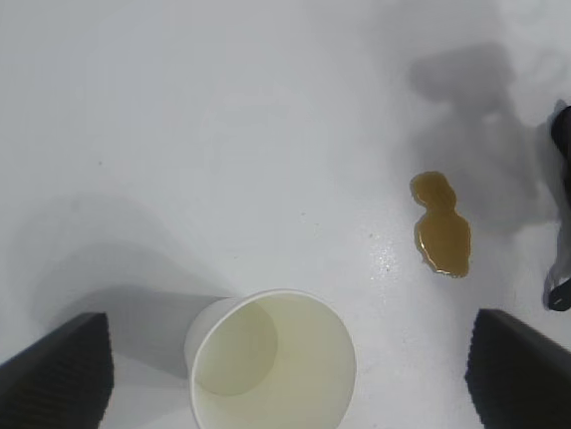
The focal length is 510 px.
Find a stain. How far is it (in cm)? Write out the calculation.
Location: (441, 233)
Edge pixels: (437, 172), (445, 273)
Apparent span = sqrt((445 - 437)^2 + (273 - 172)^2) = 101 px
Physical span: about 6.3 cm
Depth = focal length * physical span / apparent span = 510 * 6.3 / 101 = 31.8 cm
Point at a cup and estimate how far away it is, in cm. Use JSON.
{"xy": [271, 363], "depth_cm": 27.4}
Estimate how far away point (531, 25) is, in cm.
35.8
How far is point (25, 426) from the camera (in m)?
0.09
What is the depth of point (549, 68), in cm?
36.2
